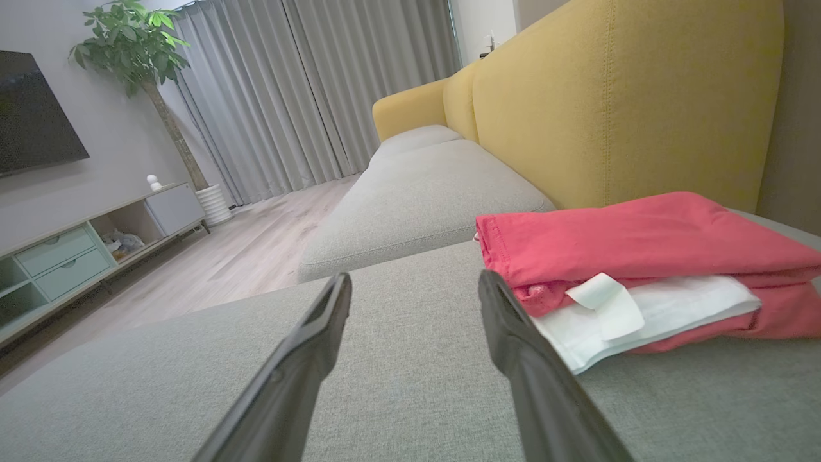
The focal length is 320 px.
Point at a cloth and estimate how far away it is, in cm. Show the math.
Pixel: (685, 302)
Edges: (638, 287), (656, 340)
Apparent size = sqrt((656 - 638)**2 + (340 - 287)**2) = 56 px
Physical size ~ 3.6 cm
Distance from the camera = focal length * physical size / apparent size = 320 * 3.6 / 56 = 20.6 cm
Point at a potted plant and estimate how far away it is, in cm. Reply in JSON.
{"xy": [129, 49], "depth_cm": 240.0}
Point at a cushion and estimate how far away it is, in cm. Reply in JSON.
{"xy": [406, 212], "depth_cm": 67.4}
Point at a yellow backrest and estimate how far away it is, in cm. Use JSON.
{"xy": [623, 100], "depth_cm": 47.4}
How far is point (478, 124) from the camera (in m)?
1.448
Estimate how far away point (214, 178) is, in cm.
357.6
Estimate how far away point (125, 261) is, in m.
2.033
